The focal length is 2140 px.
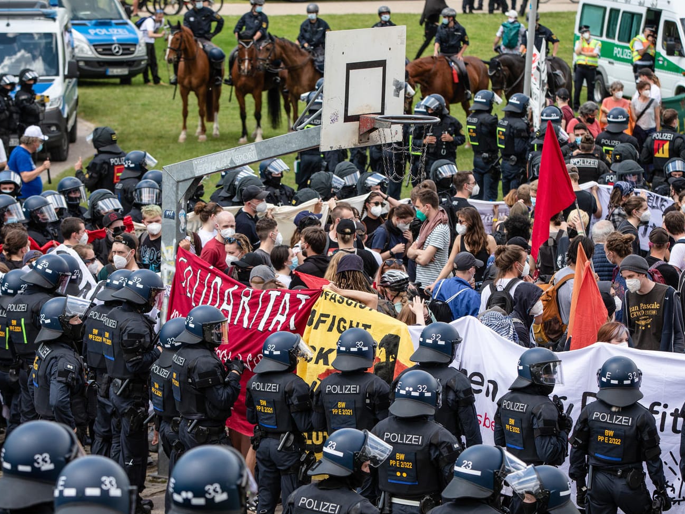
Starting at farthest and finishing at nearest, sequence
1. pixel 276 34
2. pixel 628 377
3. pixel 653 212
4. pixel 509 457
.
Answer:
pixel 276 34 > pixel 653 212 > pixel 628 377 > pixel 509 457

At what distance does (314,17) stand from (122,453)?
28.2m

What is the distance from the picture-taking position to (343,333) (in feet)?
53.2

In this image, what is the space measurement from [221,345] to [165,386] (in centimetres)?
154

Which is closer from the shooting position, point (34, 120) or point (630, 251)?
point (630, 251)

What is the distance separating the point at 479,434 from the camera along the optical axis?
51.9ft

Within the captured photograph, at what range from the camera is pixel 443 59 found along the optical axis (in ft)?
145

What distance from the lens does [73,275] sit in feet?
68.3

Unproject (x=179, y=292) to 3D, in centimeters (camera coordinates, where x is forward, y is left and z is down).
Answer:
(1932, 147, 32)

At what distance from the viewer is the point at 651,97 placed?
1447 inches

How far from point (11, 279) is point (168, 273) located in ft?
4.73

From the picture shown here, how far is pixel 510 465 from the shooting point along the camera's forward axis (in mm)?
12376

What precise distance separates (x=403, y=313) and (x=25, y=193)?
14.8m

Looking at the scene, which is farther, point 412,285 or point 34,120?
point 34,120

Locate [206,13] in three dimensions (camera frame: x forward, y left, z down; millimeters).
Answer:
(46320, 2952, -5272)

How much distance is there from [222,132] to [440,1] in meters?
8.72

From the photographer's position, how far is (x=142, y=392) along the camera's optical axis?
1811cm

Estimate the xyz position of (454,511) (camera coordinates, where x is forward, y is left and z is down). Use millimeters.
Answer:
(12225, -637, 1453)

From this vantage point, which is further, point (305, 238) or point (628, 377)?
point (305, 238)

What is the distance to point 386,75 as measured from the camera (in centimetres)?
2153

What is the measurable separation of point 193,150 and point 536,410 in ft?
91.9

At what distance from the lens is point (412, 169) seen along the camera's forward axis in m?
29.6

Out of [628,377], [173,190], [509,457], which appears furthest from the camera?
[173,190]
